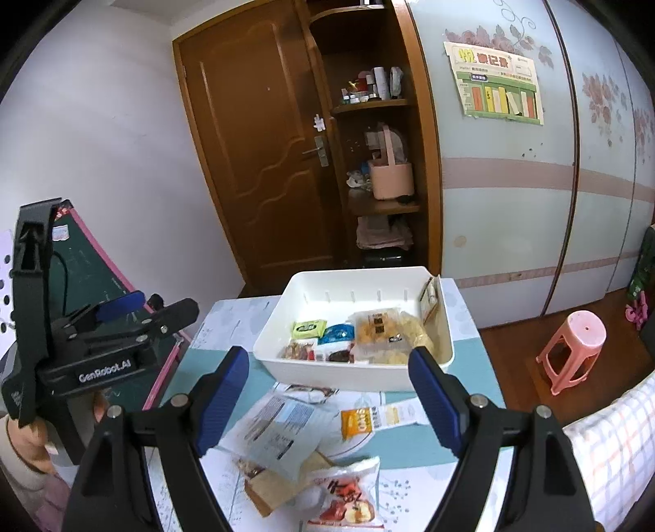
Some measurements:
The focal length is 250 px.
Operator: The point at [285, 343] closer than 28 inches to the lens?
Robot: yes
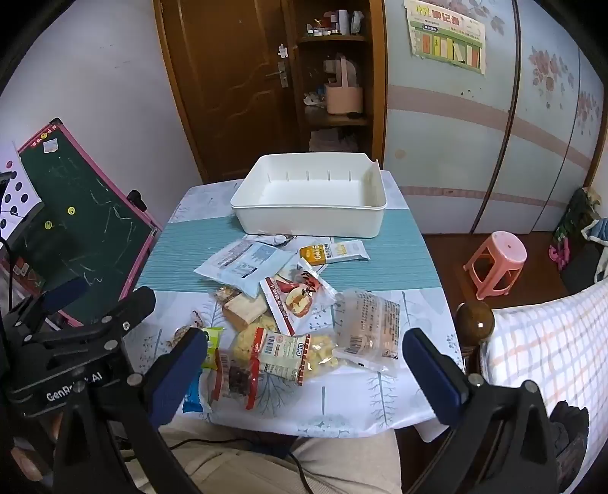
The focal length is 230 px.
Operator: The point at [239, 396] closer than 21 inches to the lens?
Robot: yes
